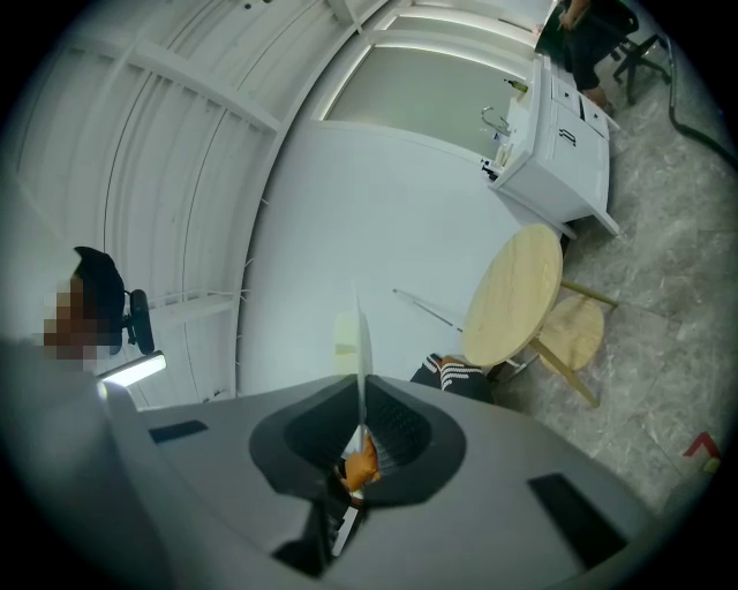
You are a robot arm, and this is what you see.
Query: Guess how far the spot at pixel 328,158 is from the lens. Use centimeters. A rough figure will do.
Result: Looks like 130cm.
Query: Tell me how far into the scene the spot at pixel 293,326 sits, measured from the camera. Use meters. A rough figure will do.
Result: It's roughly 1.71m from the lens.
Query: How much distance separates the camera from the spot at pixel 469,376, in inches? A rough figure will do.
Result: Depth: 39in.
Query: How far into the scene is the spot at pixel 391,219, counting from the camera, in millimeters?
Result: About 1255mm.
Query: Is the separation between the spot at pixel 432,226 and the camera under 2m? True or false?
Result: True.
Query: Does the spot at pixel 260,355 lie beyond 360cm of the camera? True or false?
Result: False.
